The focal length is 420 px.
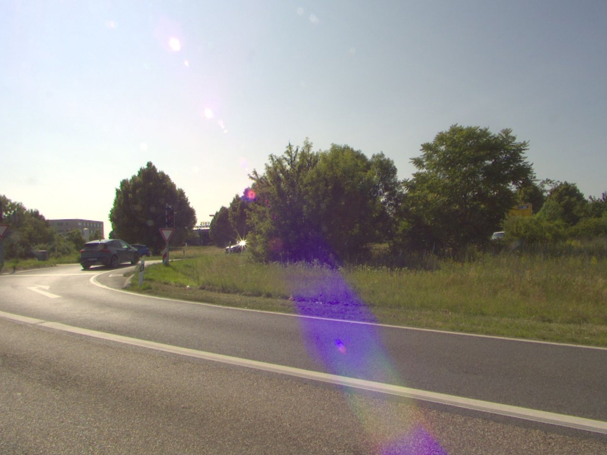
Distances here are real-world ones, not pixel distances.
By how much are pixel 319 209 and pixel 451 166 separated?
1332cm

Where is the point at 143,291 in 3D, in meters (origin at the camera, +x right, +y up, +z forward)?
(-5.29, -2.02, 13.47)

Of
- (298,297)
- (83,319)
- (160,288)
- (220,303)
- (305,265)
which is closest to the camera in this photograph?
(83,319)

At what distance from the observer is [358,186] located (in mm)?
22620

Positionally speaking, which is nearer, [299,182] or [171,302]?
[171,302]

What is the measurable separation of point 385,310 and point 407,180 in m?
28.2

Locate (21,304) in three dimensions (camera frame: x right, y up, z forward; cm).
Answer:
(-710, -186, 1016)

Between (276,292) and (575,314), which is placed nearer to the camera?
(575,314)

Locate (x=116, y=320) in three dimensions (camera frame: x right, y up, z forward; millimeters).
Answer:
(-3772, -1811, 8214)

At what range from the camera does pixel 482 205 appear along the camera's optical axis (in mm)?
30822

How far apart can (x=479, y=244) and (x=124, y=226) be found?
118 feet

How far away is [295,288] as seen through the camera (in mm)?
13079

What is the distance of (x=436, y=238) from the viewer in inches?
1109

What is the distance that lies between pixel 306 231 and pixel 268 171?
4363mm

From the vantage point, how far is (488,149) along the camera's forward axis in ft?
98.7

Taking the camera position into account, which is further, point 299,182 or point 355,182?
point 299,182

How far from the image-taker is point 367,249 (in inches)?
964

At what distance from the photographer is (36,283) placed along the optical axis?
15054 mm

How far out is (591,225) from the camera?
4714 cm

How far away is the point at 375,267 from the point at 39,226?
68525 mm

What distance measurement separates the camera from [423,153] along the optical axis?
3423 centimetres

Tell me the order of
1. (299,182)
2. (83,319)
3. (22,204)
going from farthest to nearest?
1. (22,204)
2. (299,182)
3. (83,319)

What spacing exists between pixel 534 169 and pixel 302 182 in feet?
59.2
